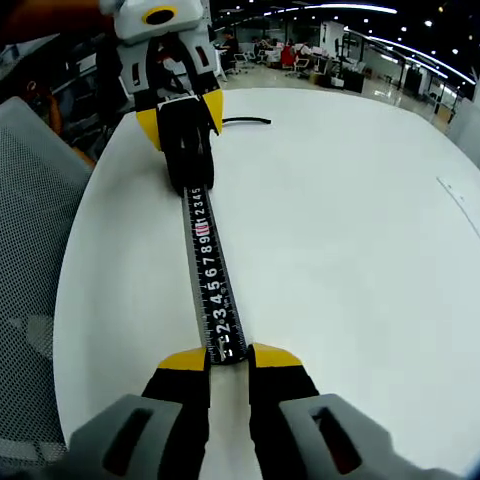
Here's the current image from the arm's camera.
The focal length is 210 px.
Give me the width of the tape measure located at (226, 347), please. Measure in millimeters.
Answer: 27 mm
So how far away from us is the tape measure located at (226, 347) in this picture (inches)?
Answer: 4.4 in
